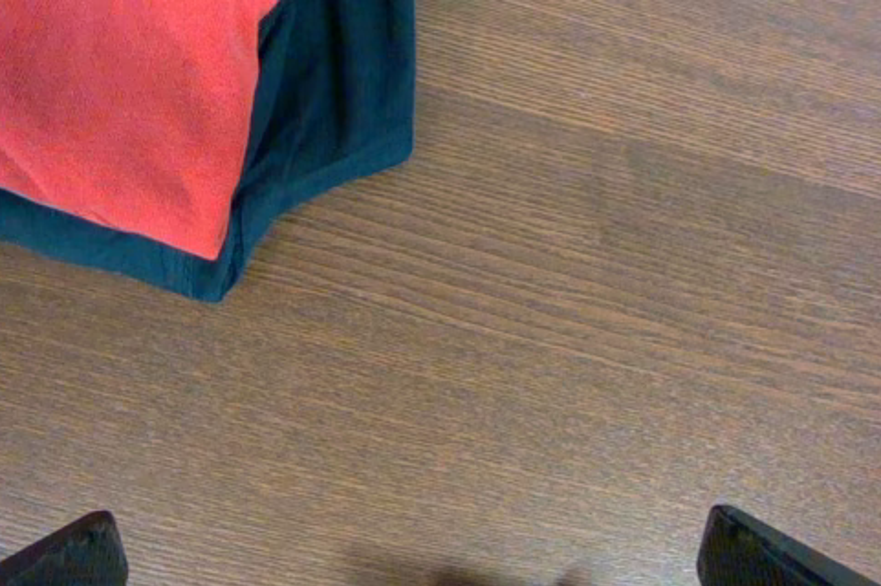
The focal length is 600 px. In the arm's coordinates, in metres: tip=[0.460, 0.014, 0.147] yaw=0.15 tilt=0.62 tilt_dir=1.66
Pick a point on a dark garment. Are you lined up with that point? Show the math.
Dark garment: at (336, 83)
Where the gripper would land, going straight down: (396, 469)
Gap right in the picture ~ -0.029 m
Gap up in the picture ~ 0.161 m
Picture right, in the arm's axes = (cos(yaw), sin(yaw)) = (cos(0.15), sin(0.15)) = (0.989, 0.149)
Picture up, in the arm's axes = (-sin(yaw), cos(yaw)) = (-0.149, 0.989)
Move = gap right * picture right + gap up * picture up = -0.029 * (0.989, 0.149) + 0.161 * (-0.149, 0.989) = (-0.053, 0.155) m
New position = tip + move = (0.460, 0.014) + (-0.053, 0.155) = (0.407, 0.169) m
Length of the move = sqrt((-0.053)**2 + 0.155**2) = 0.164 m
Lined up (within 0.02 m)? 0.164 >= 0.02, so no
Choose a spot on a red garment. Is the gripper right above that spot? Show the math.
Red garment: at (76, 97)
Where the gripper would land, going straight down: (396, 469)
Gap right in the picture ~ -0.090 m
Gap up in the picture ~ 0.105 m
Picture right, in the arm's axes = (cos(yaw), sin(yaw)) = (cos(0.15), sin(0.15)) = (0.989, 0.149)
Picture up, in the arm's axes = (-sin(yaw), cos(yaw)) = (-0.149, 0.989)
Move = gap right * picture right + gap up * picture up = -0.090 * (0.989, 0.149) + 0.105 * (-0.149, 0.989) = (-0.105, 0.090) m
New position = tip + move = (0.460, 0.014) + (-0.105, 0.090) = (0.355, 0.104) m
Length of the move = sqrt((-0.105)**2 + 0.090**2) = 0.138 m
Lined up (within 0.02 m)? 0.138 >= 0.02, so no
